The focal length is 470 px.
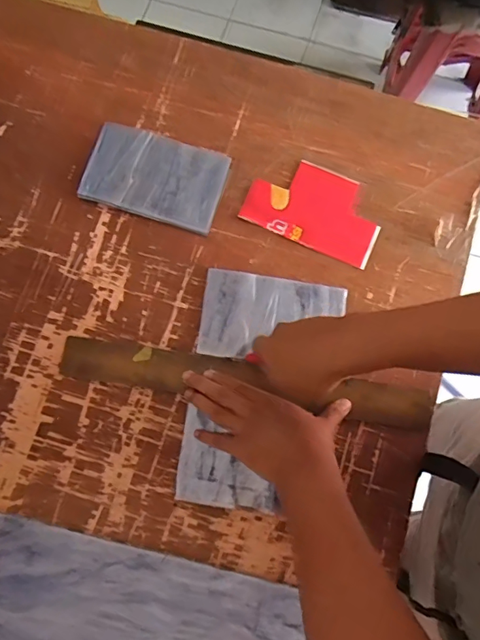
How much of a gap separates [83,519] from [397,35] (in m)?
1.626

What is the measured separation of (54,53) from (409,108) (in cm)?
48.1

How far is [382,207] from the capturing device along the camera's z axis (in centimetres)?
60.0

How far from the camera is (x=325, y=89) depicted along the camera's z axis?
0.630m

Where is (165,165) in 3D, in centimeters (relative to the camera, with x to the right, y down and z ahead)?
(-9.4, -19.5, 59.3)

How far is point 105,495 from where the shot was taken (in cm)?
53.6

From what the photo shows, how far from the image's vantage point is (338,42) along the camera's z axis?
1.701 metres

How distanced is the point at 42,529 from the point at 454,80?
6.033ft

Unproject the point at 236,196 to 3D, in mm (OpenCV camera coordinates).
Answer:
(-5, -158, 600)

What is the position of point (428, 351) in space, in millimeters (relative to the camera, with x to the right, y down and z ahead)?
(151, 25, 375)

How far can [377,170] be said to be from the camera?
0.609 meters

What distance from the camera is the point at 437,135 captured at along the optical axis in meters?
0.615

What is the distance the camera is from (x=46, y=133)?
2.025 ft

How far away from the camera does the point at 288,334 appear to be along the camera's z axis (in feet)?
1.540

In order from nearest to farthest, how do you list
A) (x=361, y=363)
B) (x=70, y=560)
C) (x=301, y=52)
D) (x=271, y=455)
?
(x=361, y=363)
(x=271, y=455)
(x=70, y=560)
(x=301, y=52)

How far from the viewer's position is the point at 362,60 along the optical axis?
1691 mm

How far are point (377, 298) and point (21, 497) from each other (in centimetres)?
48.2

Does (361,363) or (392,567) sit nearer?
(361,363)

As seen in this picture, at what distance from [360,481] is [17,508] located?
1.288 feet

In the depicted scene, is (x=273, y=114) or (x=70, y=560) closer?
(x=70, y=560)

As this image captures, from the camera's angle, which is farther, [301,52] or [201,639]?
[301,52]

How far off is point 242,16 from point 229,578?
1.874 m

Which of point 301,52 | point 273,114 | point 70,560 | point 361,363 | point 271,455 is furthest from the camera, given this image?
point 301,52
